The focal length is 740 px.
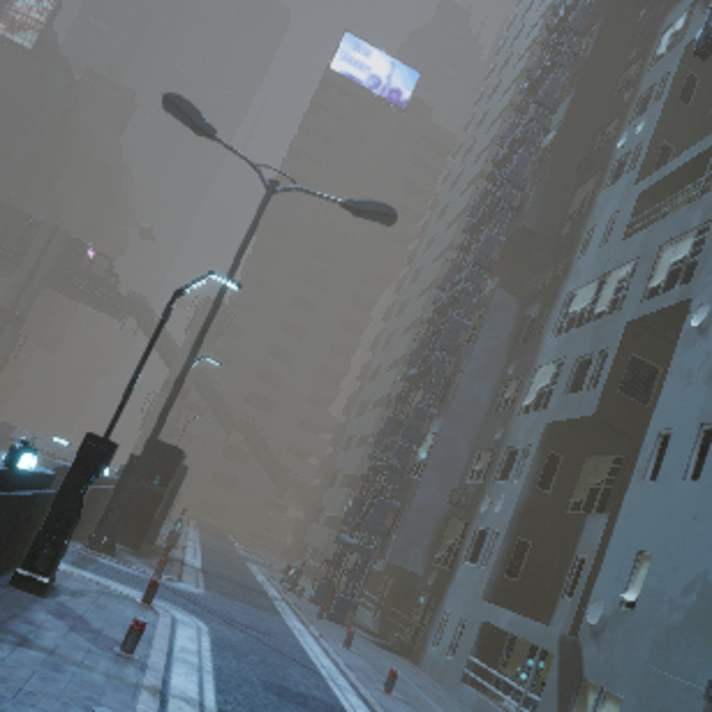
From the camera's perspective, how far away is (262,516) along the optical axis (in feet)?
249

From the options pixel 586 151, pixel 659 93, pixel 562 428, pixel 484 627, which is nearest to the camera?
pixel 484 627

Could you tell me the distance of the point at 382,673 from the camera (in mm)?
19652

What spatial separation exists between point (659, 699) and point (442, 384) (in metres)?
19.9

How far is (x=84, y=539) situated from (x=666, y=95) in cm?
2496

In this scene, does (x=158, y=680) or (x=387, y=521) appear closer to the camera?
(x=158, y=680)

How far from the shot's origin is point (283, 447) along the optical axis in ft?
255

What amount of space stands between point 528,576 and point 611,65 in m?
23.4

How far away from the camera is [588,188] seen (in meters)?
30.5

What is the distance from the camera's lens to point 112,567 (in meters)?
20.0

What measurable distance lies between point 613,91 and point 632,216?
10.9m

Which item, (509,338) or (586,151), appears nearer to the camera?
(509,338)

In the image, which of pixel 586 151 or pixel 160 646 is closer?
pixel 160 646

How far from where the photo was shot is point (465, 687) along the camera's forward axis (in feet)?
66.8

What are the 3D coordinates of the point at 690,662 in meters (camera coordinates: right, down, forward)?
(6.11, 5.61, 12.65)

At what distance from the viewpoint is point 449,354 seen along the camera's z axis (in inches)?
1190

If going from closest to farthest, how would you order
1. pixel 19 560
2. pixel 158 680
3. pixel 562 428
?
1. pixel 158 680
2. pixel 19 560
3. pixel 562 428

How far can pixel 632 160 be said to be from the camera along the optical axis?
27.1 m

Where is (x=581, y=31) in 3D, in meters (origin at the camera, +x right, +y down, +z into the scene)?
(10.22, -14.35, 34.01)

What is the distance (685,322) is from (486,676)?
11.6 m

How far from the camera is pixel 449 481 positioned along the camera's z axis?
28.8 metres

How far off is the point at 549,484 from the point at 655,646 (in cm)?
980

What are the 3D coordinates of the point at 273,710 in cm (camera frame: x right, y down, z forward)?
(-131, 581, 1165)
